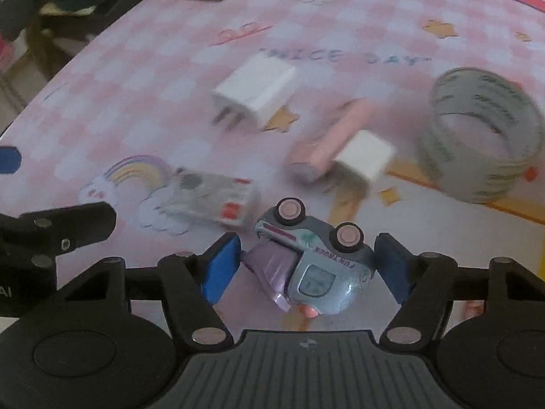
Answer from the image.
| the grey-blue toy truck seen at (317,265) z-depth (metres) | 0.127 |
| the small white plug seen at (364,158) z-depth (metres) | 0.191 |
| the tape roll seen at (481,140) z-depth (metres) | 0.223 |
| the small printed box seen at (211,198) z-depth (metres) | 0.191 |
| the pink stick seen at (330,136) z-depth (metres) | 0.203 |
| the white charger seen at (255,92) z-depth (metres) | 0.224 |
